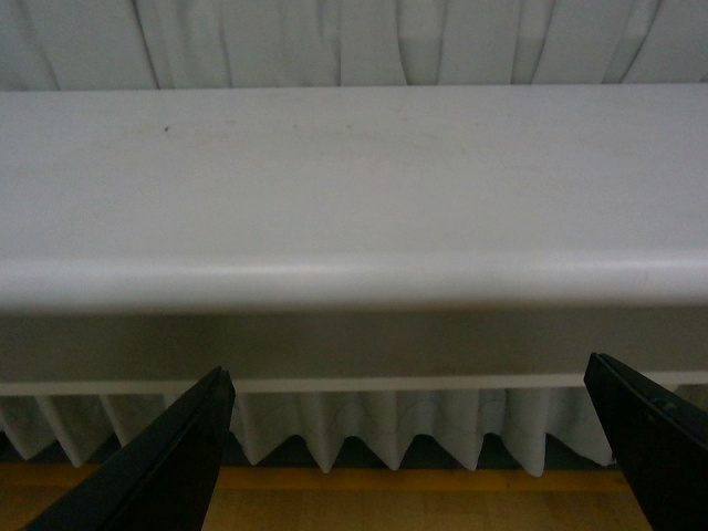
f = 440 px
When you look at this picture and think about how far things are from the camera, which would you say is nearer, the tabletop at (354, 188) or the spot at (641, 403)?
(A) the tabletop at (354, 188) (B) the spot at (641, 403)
(B) the spot at (641, 403)
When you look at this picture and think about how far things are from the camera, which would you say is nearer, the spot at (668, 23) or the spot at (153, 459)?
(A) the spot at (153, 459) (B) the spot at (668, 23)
(A) the spot at (153, 459)
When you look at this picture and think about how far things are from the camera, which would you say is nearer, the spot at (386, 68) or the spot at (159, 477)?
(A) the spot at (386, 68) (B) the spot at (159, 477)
(B) the spot at (159, 477)
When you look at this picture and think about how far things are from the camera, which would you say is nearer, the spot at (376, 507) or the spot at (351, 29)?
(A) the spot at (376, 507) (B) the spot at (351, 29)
(B) the spot at (351, 29)
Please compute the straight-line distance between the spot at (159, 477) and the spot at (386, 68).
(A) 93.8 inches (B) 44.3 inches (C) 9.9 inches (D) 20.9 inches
(D) 20.9 inches
